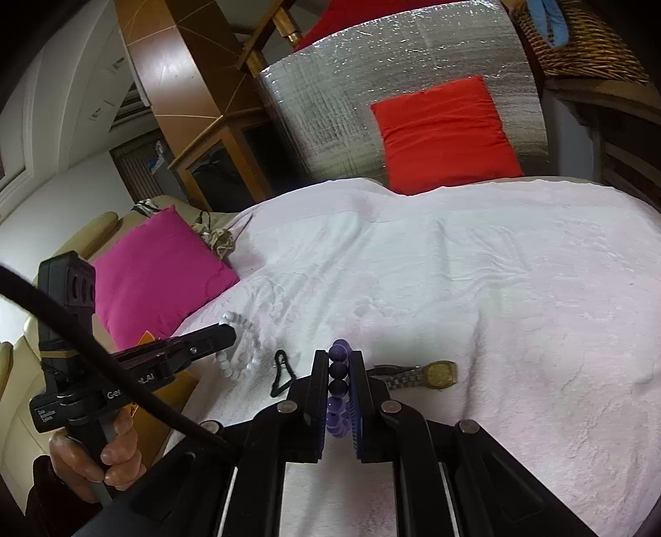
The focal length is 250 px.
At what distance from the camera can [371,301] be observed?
304mm

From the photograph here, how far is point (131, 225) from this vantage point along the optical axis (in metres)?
0.731

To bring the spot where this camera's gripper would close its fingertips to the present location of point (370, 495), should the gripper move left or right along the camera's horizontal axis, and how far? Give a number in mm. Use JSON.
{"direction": "right", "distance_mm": 24}

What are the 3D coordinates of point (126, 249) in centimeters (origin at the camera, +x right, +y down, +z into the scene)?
(-55.5, -11.1, 50.0)

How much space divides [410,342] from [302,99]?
3.152ft

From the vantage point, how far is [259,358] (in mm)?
311

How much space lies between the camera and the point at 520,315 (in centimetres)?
19.2

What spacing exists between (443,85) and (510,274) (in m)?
0.725

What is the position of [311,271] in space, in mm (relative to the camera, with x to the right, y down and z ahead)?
(-40, -34, 438)

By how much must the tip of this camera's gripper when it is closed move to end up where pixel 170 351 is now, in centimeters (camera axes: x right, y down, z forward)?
(-11.0, 0.4, 0.9)

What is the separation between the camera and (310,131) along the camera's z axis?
85.8cm

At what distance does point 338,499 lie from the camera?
0.144 m

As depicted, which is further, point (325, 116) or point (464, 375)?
point (325, 116)

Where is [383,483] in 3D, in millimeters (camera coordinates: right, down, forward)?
(35, 139, 143)

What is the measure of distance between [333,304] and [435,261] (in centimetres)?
14.6

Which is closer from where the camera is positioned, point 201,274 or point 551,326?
point 551,326

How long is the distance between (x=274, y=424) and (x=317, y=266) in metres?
0.389

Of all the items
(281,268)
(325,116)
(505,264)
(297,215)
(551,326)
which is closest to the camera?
(551,326)

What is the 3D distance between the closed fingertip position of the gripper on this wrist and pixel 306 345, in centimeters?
17.6

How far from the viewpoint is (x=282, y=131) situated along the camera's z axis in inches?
34.49

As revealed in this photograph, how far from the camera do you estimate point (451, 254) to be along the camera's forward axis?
0.312 meters

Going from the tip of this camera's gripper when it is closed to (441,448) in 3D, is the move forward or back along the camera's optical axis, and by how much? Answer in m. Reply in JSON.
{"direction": "back", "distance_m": 0.072}

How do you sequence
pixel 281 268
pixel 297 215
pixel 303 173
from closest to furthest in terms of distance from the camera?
pixel 281 268 < pixel 297 215 < pixel 303 173

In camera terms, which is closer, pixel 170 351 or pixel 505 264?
pixel 170 351

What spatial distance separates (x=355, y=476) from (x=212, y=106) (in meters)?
1.075

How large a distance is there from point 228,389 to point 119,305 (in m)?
0.421

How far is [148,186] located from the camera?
315.1cm
